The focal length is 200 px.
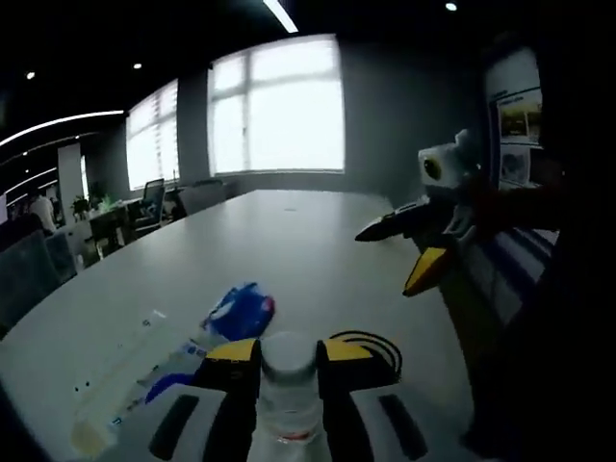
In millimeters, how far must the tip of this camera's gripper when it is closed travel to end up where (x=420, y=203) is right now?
234

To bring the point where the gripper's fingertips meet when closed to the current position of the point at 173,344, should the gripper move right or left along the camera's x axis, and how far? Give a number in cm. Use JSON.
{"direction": "left", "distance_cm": 22.2}

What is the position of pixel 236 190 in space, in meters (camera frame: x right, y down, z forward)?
(-0.754, -0.623, 2.255)

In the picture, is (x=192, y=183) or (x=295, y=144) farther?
(x=192, y=183)

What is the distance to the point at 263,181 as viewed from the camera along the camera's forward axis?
2.124 m

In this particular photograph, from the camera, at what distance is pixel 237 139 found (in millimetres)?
2051

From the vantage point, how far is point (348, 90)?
4.890 ft

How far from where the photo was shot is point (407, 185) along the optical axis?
5.497 ft

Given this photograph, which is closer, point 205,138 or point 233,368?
point 233,368

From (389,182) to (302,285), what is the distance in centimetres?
166.4

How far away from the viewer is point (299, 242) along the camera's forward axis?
2.201 feet

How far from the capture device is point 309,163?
194.5cm

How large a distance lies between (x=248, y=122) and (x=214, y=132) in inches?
20.40

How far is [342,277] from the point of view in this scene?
0.476 m

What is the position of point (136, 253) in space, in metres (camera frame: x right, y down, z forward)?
(-0.660, 0.041, 0.624)

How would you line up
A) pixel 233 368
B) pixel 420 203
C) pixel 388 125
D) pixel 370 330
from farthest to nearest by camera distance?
pixel 388 125, pixel 370 330, pixel 420 203, pixel 233 368

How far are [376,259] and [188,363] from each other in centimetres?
52.5

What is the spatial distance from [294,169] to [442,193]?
1.965 metres

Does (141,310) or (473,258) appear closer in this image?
(473,258)

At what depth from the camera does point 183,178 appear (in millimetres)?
2381

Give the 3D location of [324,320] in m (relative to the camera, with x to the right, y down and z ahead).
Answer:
(0.043, 0.138, 0.345)

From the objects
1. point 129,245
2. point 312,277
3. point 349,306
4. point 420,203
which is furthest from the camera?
point 129,245

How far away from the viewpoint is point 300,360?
9.1 centimetres

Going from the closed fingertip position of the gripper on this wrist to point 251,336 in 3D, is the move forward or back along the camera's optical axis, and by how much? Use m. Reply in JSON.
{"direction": "forward", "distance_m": 0.184}

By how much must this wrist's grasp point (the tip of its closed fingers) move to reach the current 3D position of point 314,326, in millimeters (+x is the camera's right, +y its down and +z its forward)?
(26, 94, 209)

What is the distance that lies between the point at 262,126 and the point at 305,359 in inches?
90.25

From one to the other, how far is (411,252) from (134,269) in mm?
917
